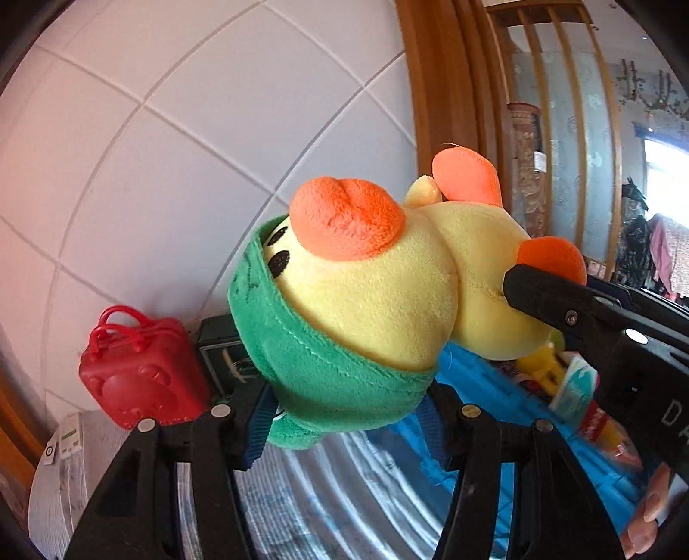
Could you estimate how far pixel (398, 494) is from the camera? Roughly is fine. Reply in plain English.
The camera is 318 mm from pixel (398, 494).
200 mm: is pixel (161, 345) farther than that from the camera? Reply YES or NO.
YES
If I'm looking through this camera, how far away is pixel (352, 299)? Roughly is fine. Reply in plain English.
The camera is 79 mm from pixel (352, 299).
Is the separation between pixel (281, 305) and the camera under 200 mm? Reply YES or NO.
YES
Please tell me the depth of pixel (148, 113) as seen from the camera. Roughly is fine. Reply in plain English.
Maybe 356 mm.
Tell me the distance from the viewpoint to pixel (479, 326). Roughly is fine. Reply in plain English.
It's about 93 mm away.
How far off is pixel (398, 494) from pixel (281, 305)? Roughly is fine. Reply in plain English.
It comes to 408 mm.
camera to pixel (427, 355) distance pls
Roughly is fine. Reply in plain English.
82 mm or so.
